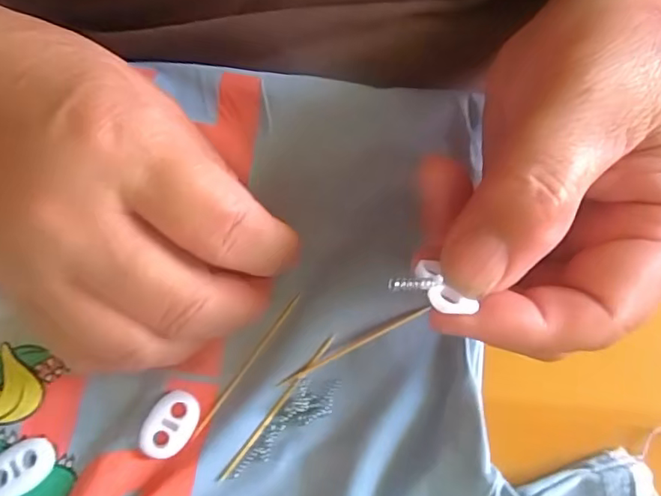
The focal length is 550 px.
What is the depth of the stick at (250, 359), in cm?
19.2
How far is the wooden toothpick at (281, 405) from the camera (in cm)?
18.6
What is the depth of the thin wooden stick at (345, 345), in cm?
19.3
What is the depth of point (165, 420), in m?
0.179
